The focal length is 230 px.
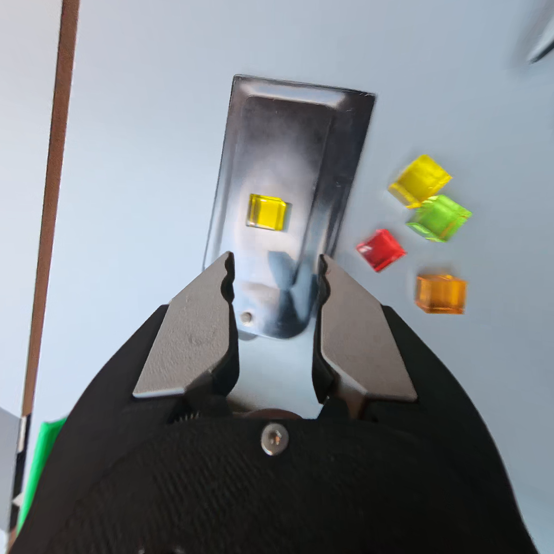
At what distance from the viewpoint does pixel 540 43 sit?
0.128 metres

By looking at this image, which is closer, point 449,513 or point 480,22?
point 449,513

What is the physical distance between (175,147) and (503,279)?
0.975 feet

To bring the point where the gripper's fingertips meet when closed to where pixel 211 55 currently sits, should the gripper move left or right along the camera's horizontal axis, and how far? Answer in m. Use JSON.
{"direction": "left", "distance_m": 0.054}

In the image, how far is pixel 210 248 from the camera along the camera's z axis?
22.0 cm

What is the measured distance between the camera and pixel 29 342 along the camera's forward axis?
0.305 m

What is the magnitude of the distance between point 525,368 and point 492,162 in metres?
0.163

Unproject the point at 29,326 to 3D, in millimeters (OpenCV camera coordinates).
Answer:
(-319, 64, 299)

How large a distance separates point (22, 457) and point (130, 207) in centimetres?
43.7

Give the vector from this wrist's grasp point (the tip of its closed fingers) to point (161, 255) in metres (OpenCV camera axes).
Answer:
(-0.119, -0.007, 0.087)

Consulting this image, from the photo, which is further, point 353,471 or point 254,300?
point 254,300

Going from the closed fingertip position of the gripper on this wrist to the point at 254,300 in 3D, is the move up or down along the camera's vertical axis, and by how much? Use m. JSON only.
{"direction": "down", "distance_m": 0.036}

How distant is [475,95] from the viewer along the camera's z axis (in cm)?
16.3

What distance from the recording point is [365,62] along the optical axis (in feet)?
0.569

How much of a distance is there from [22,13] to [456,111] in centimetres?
40.1

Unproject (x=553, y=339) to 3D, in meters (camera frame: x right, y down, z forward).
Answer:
(0.213, 0.048, 0.179)

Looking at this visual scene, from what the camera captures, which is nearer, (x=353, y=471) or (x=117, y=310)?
(x=353, y=471)

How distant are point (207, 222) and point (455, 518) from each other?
22.5 cm

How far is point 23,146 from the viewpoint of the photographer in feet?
0.825

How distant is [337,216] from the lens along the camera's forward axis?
19.5 cm

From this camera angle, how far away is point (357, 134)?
18.2 cm

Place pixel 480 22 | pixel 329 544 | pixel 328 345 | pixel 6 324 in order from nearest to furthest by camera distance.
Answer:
1. pixel 329 544
2. pixel 328 345
3. pixel 480 22
4. pixel 6 324

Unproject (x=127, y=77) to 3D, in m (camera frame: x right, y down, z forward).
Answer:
(-0.137, -0.183, 0.213)

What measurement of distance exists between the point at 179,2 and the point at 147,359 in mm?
283

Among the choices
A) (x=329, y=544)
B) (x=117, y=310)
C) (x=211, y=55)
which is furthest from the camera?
(x=117, y=310)

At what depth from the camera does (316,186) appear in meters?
0.192

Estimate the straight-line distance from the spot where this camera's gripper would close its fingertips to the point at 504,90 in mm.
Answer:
193
